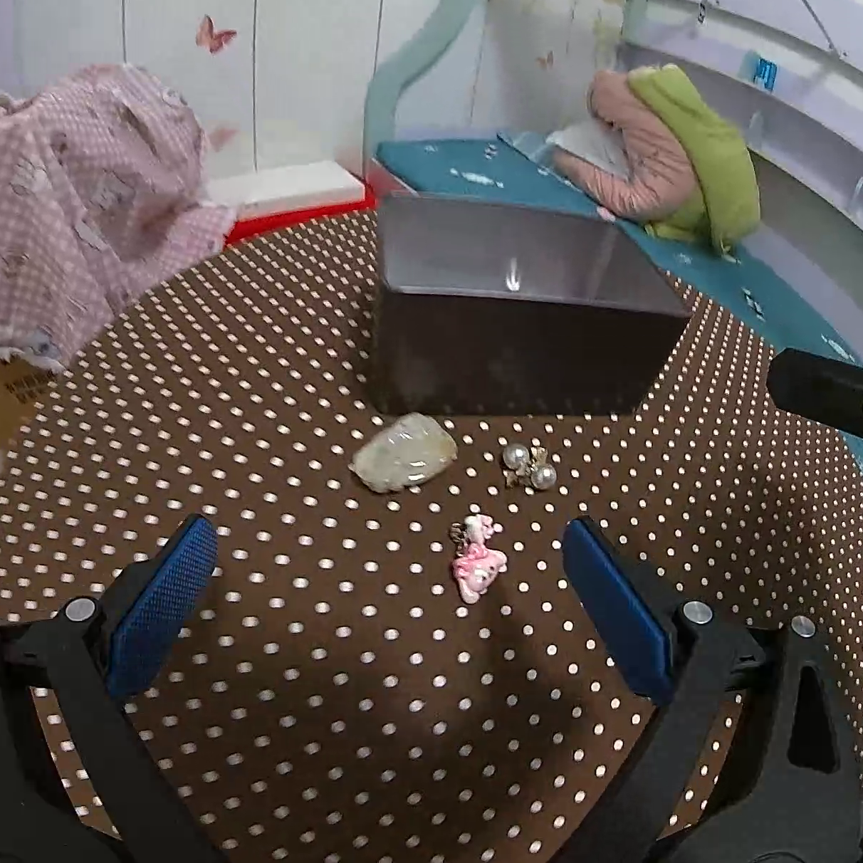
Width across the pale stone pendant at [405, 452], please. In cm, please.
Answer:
about 2.8 cm
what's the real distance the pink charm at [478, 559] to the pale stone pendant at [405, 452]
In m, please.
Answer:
about 0.053 m
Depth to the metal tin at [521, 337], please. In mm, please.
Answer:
about 168 mm
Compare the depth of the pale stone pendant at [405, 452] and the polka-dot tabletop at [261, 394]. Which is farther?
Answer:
the polka-dot tabletop
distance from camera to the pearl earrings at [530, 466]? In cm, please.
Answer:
about 18.1 cm
